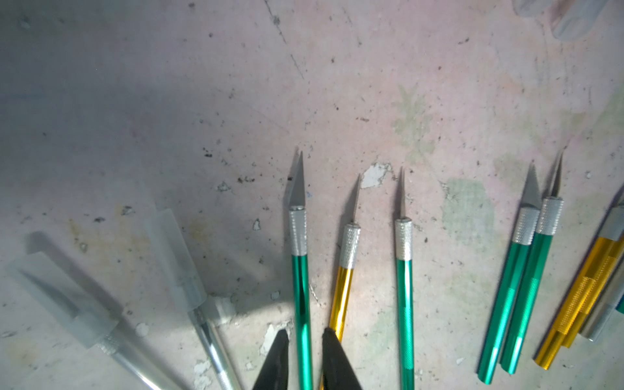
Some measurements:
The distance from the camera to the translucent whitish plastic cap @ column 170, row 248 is 9.3 cm.
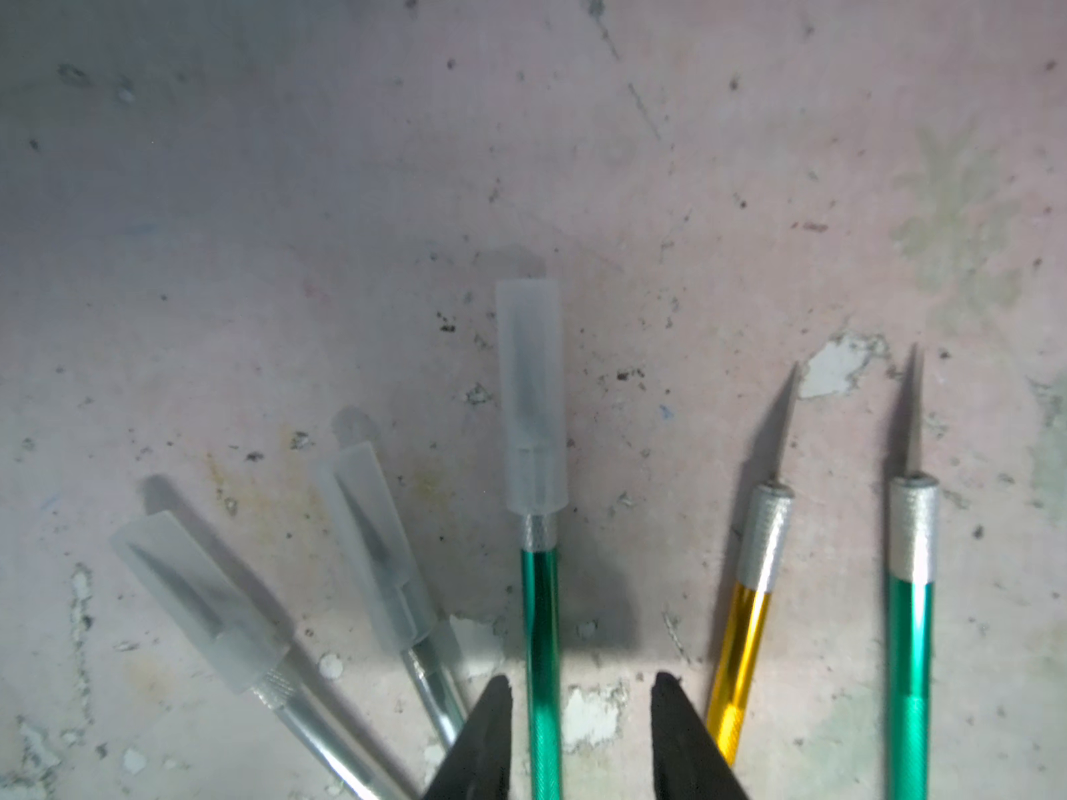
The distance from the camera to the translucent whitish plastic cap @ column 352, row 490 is 8.9 cm.
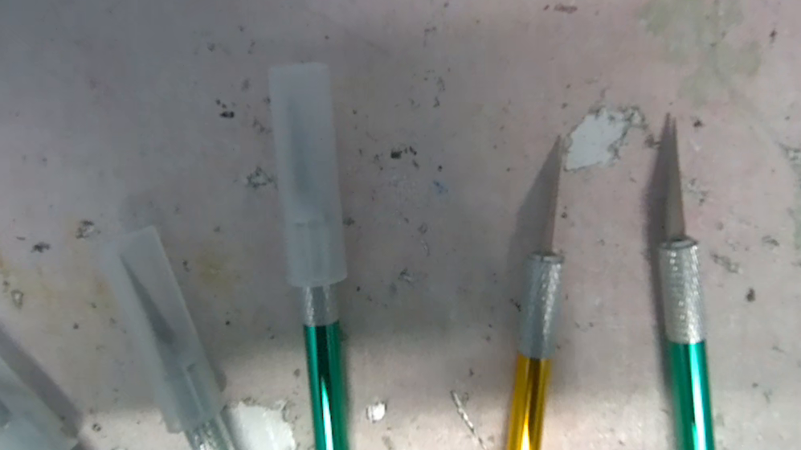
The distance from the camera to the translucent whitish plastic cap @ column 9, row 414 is 11.4 cm.
